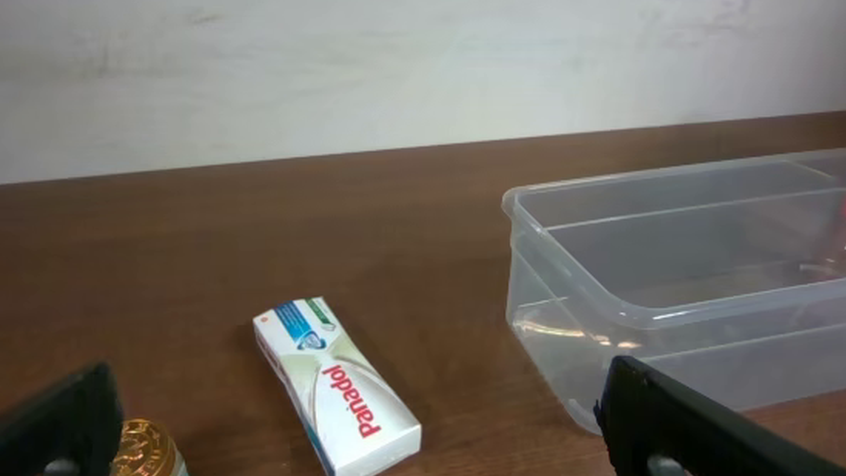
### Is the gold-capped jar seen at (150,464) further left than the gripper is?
yes

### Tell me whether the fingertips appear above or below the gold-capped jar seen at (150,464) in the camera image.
above

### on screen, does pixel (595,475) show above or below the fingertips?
below

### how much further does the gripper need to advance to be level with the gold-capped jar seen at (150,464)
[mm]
approximately 70 millimeters

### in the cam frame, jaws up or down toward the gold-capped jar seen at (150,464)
down

